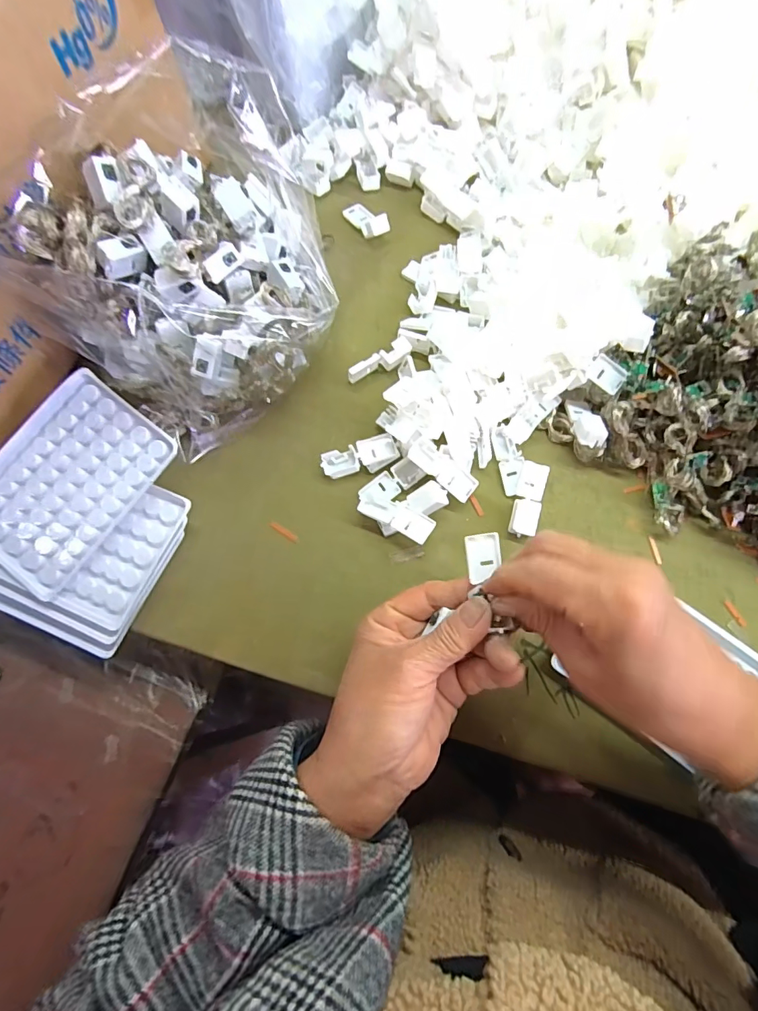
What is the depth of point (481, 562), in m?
0.261
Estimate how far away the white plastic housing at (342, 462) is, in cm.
35.7
